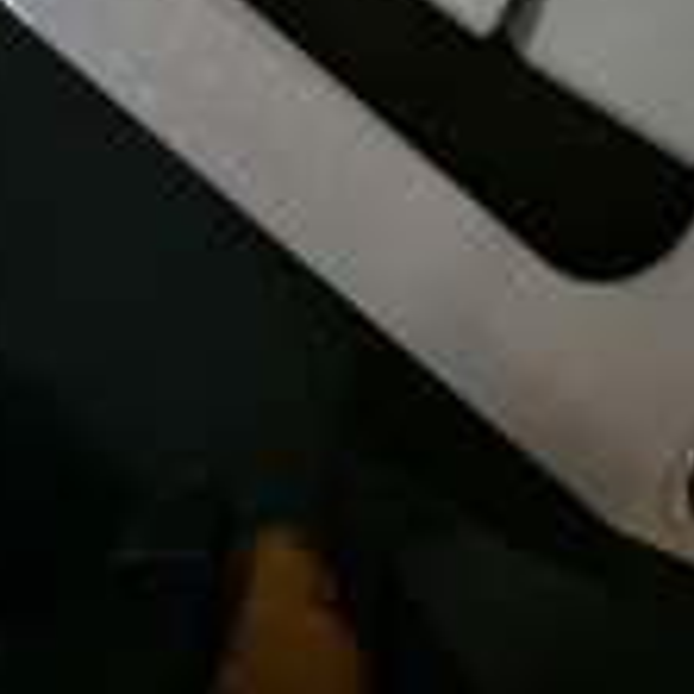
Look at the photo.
More than 0.1 m between the camera and the spot at (96, 515)?
(a) No
(b) Yes
b

How far is the spot at (315, 103) from me, looking through this camera?
(a) 0.147 m
(b) 0.068 m
a

Tell me the distance between the camera and the spot at (284, 146).
(a) 0.149 m
(b) 0.288 m
a

depth of the spot at (140, 290)
(a) 0.370 m
(b) 0.187 m
b

please estimate depth for the spot at (65, 522)
(a) 0.201 m
(b) 0.420 m
(c) 0.097 m
a

depth from camera for the spot at (265, 259)
(a) 0.090 m
(b) 0.182 m
b

Depth of the spot at (609, 234) from the viewer?
(a) 0.076 m
(b) 0.166 m
b

